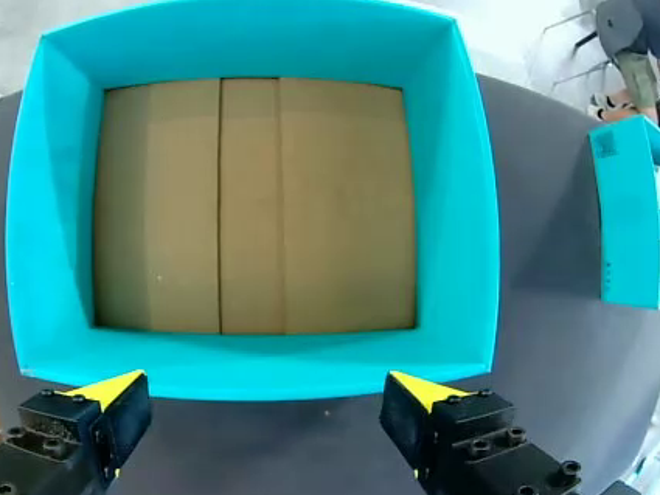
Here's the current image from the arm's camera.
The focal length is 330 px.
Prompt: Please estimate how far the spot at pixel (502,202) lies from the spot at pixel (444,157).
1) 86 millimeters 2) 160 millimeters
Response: 2

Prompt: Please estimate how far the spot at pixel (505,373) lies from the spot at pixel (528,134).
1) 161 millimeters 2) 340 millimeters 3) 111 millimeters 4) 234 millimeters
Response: 2

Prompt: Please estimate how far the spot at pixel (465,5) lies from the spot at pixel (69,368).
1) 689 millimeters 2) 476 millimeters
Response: 1

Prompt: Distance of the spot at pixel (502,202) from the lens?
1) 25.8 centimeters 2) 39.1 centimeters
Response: 2

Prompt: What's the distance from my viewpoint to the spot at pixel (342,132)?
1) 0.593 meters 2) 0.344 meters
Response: 2

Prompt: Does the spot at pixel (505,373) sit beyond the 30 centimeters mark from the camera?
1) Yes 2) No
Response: 1

